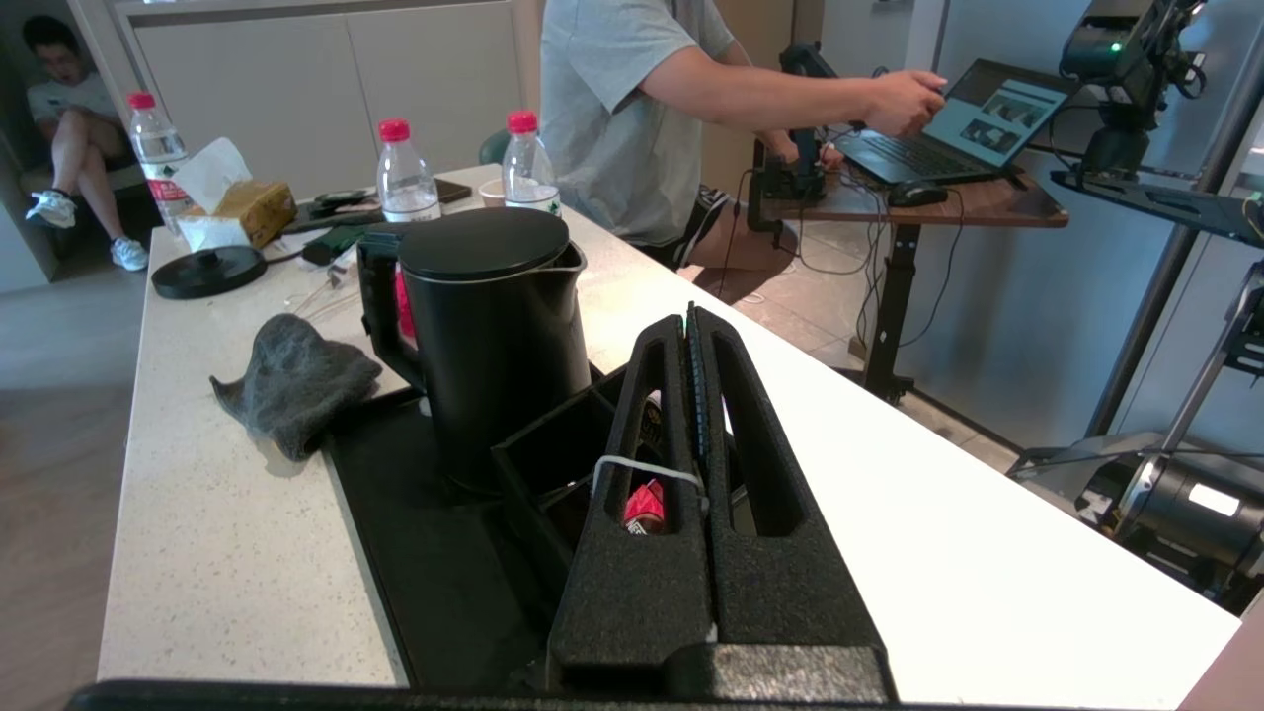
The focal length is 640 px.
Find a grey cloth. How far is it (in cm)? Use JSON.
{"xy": [309, 376], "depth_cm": 59.8}
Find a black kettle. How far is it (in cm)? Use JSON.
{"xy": [494, 263], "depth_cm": 40.9}
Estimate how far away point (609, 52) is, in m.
1.030
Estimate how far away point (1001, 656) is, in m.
0.360
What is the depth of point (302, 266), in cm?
89.4
